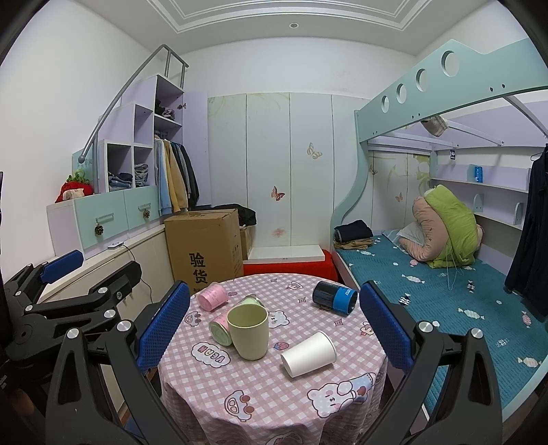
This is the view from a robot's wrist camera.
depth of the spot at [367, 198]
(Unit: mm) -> around 1890 mm
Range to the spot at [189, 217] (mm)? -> around 1322 mm
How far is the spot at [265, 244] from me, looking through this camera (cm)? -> around 203.1 cm
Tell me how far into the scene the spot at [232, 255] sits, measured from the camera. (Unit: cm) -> around 135.0 cm
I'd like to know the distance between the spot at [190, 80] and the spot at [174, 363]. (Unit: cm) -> around 232.5 cm
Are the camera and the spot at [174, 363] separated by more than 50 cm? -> no
